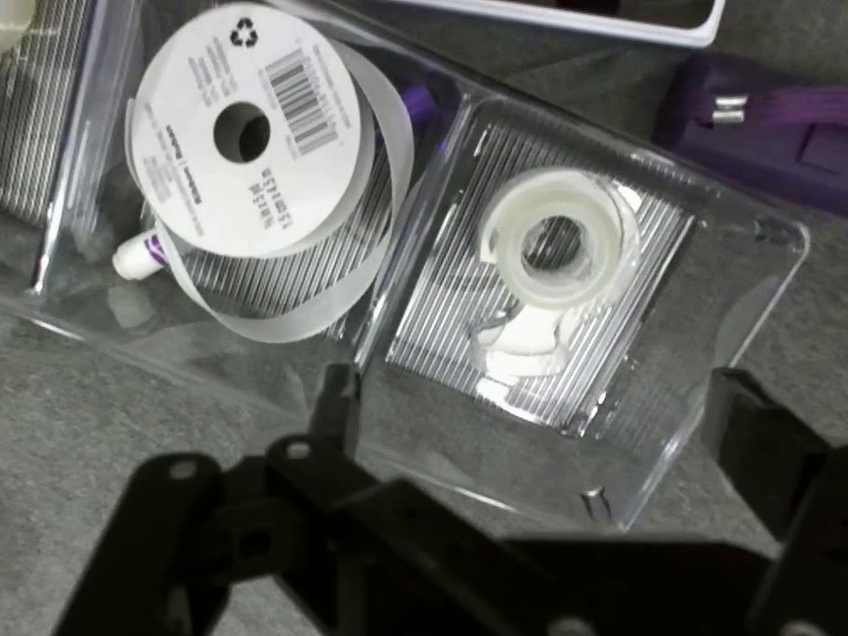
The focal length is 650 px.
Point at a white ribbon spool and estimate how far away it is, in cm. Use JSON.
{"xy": [242, 206], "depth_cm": 21.5}
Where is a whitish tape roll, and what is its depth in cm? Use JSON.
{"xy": [520, 345], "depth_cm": 26.7}
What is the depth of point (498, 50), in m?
0.227
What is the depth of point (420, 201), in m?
0.234
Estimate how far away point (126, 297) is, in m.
0.258
